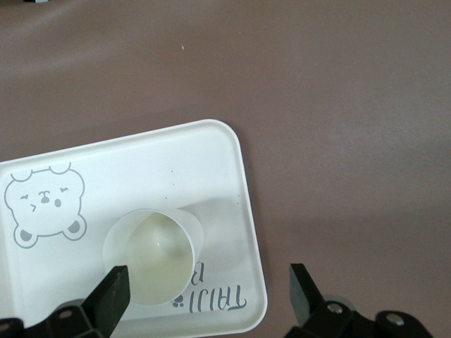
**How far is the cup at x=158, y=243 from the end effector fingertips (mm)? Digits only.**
149

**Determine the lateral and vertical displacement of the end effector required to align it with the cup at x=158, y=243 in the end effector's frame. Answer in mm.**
left 62, down 35

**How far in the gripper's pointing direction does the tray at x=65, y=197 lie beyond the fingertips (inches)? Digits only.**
6

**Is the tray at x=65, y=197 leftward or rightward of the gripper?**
left

